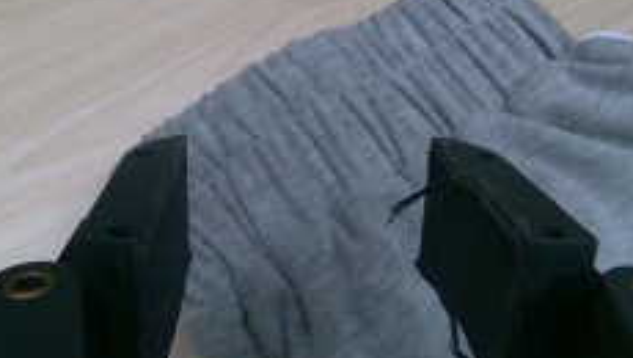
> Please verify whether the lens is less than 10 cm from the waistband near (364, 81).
nope
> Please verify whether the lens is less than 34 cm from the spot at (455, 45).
yep
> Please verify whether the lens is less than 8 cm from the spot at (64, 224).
nope
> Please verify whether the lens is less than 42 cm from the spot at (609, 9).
yep
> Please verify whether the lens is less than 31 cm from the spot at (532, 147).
yep
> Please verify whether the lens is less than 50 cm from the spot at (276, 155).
yep
